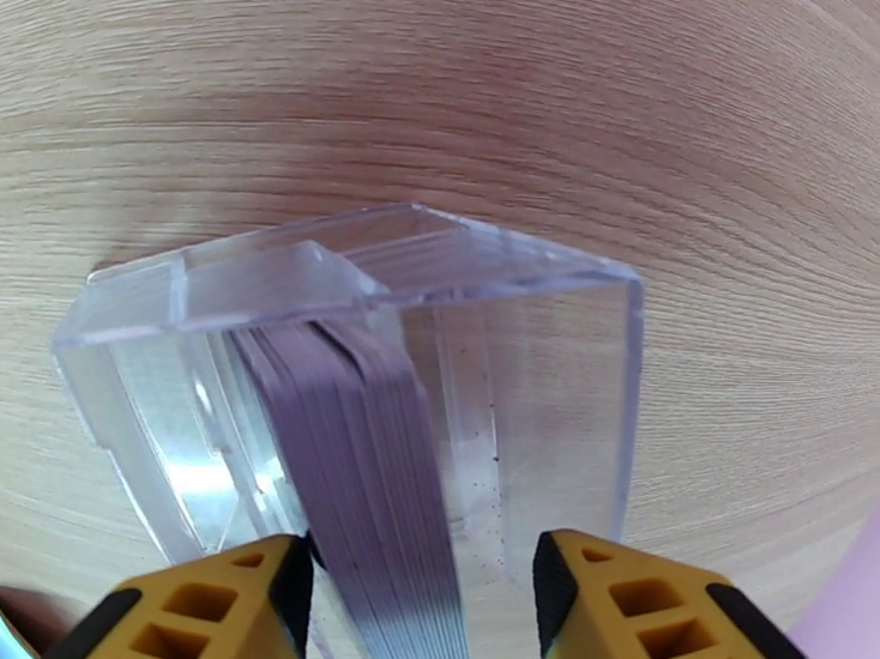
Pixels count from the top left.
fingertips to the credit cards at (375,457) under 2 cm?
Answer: No
